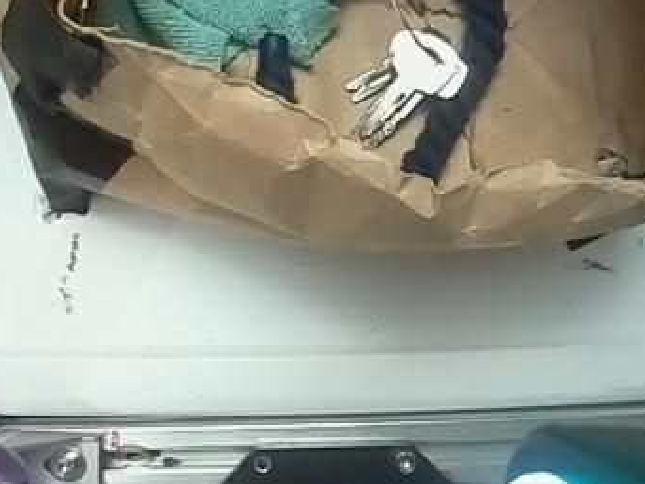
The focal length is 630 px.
<question>At which pixel can you see the keys, and how far away, in m?</question>
<answer>[410, 78], 0.292 m</answer>
<question>So how far away from us is pixel [126, 124] in this picture? (Unit: m) Digits only.</question>
<answer>0.188</answer>
